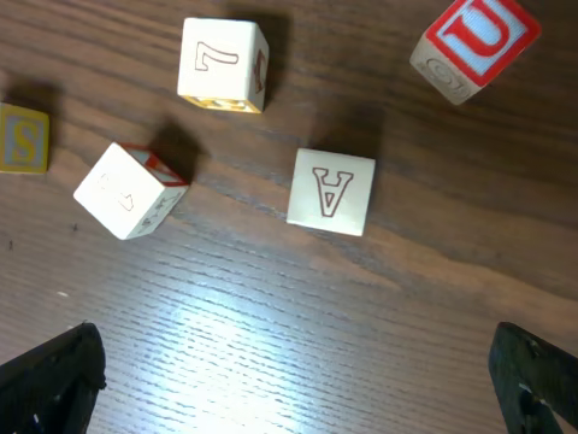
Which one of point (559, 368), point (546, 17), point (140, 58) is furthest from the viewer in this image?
point (140, 58)

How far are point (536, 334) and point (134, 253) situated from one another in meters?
0.192

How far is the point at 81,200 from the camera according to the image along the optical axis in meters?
0.164

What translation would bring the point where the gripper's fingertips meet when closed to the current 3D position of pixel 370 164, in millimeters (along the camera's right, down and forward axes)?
(31, -54, 53)

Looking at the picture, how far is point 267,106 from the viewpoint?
0.595 ft

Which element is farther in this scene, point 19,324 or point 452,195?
point 19,324

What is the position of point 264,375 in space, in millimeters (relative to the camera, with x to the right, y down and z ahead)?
(-12, 77, 191)

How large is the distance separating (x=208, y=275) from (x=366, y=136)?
0.100 metres

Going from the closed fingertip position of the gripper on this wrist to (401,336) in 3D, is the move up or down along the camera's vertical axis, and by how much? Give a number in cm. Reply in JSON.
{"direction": "down", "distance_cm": 2.1}

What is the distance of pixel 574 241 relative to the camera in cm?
16.8

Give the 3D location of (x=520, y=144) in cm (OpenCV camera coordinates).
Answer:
(10.1, -3.2, 16.8)

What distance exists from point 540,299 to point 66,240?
0.749ft

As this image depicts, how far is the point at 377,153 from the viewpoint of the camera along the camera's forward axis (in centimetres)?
17.6

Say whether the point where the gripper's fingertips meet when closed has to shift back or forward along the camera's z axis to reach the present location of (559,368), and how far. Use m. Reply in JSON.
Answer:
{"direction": "back", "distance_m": 0.023}

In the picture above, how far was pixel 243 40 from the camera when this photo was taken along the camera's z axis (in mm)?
151

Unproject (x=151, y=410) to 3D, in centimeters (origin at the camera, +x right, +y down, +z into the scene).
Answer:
(-7.1, 10.0, 20.1)

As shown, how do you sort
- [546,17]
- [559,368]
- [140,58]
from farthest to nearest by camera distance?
[140,58] > [546,17] > [559,368]

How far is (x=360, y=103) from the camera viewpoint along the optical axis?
0.176 m

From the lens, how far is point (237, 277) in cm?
18.9

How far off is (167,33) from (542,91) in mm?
171

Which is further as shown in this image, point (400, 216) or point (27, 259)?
point (27, 259)

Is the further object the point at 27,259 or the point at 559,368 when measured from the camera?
the point at 27,259

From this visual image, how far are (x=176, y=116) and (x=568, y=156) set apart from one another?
0.177 m

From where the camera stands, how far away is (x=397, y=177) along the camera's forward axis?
6.93 inches

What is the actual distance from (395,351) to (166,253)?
0.119 meters

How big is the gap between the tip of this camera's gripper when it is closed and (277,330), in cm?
9.6

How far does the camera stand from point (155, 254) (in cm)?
19.4
